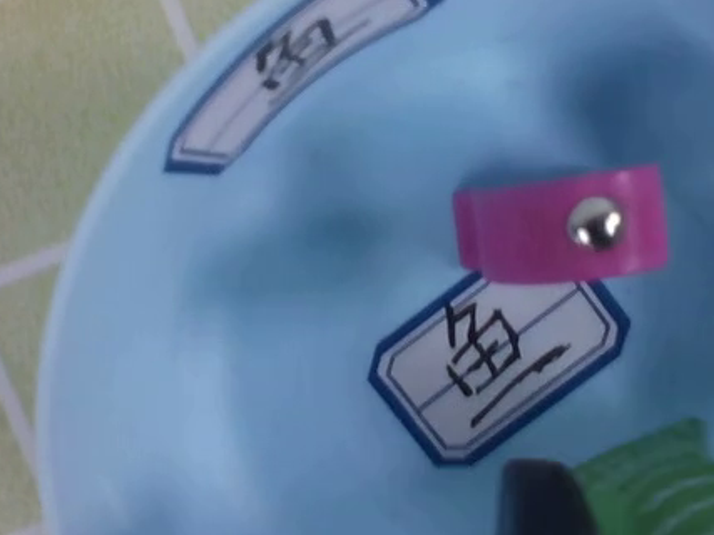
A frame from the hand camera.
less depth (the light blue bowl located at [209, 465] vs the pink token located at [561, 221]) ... pink token
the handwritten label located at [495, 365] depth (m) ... 0.16
